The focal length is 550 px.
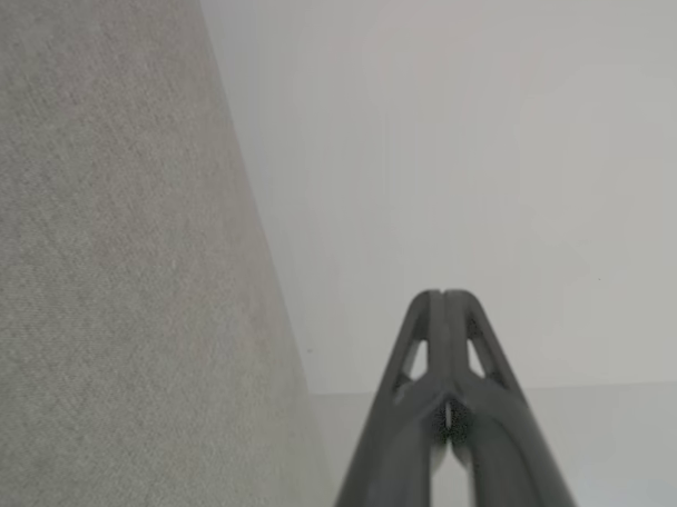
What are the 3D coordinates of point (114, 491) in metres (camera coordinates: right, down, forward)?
(-0.089, 0.096, 0.244)

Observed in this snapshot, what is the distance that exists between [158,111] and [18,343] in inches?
5.41

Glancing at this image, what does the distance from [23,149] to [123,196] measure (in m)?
0.057

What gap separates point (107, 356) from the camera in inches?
9.45

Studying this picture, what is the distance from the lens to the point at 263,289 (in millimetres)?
455

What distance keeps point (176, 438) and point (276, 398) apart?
0.627 feet

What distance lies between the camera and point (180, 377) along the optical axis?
0.976ft

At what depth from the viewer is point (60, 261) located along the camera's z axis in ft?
0.705

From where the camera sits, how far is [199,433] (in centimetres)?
31.7

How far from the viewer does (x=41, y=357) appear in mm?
206

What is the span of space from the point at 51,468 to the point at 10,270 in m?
0.071

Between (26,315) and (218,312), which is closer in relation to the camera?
(26,315)

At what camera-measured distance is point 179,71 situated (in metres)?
0.317

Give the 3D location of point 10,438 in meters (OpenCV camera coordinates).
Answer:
(-0.102, 0.058, 0.194)

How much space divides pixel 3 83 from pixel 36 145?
0.072 ft

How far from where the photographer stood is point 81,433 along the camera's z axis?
22.4 cm

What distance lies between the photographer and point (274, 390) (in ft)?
1.549

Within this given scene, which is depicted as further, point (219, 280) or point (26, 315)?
point (219, 280)

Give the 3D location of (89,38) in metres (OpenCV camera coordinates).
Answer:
(-0.100, -0.088, 0.236)

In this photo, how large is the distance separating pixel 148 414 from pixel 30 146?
0.423ft
